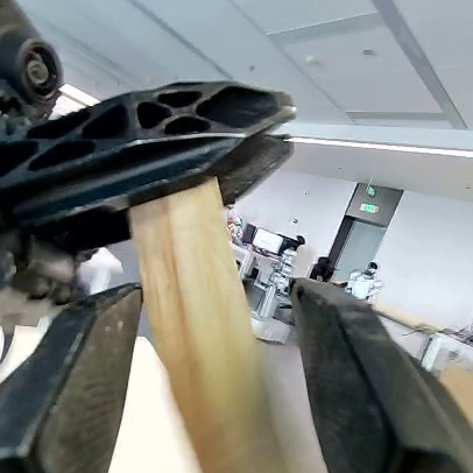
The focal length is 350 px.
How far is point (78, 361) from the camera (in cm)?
6.3
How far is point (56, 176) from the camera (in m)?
0.092
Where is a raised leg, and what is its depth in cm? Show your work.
Position in the image: (193, 258)
Endpoints: (165, 368), (257, 341)
Size in the image = √((257 - 165)² + (368 - 341)²) = 96 px
True size ≈ 2.5 cm
Distance = focal length · true size / size in the image = 350 · 2.5 / 96 = 9.1 cm
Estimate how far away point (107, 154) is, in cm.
9.0
